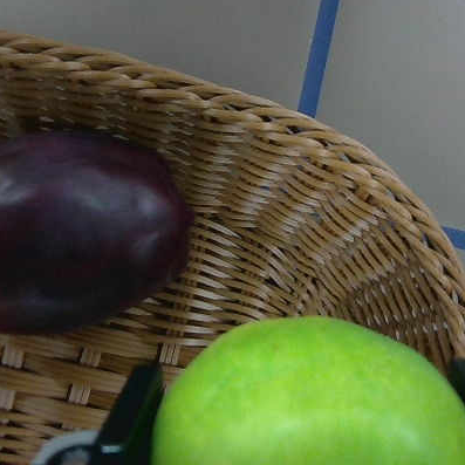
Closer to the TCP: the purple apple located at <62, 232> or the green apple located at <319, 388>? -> the green apple
